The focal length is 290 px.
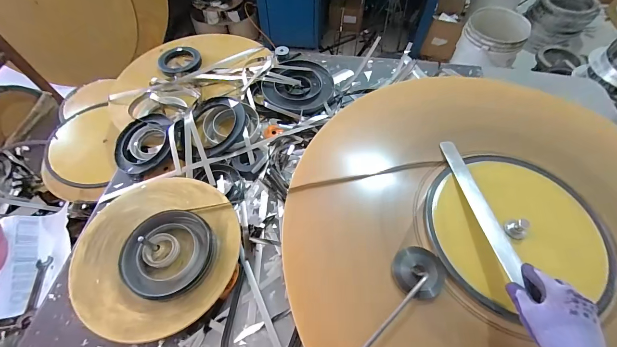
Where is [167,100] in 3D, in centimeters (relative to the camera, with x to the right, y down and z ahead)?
(-35.9, -18.5, 73.5)

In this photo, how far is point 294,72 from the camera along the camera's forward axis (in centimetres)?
79.3

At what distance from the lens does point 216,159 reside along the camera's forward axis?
660mm

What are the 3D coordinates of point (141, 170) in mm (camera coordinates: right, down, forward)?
(-385, -7, 668)

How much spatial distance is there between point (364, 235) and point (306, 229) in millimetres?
105

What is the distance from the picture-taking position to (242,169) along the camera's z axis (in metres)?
0.657

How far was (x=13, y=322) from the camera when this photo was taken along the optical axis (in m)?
0.658

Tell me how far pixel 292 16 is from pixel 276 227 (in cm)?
168.7

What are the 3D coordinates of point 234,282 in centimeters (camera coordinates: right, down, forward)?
(-13.5, 19.9, 52.7)

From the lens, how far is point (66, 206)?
0.842 m

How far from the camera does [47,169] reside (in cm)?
77.2

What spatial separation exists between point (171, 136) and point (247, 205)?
0.232 m

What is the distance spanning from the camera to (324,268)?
496 mm

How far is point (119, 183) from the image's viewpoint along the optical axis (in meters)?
0.657

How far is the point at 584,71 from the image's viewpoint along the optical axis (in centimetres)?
122.0

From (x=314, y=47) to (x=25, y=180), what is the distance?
1.683m

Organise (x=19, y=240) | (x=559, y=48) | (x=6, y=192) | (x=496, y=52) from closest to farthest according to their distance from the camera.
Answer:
(x=19, y=240) < (x=6, y=192) < (x=496, y=52) < (x=559, y=48)

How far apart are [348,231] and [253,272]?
196 millimetres

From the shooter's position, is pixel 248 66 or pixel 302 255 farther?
pixel 248 66

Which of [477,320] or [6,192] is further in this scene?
[6,192]

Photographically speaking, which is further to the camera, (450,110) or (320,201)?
(450,110)

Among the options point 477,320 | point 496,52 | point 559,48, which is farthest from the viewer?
point 559,48

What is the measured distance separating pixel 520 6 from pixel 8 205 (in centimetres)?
307.0
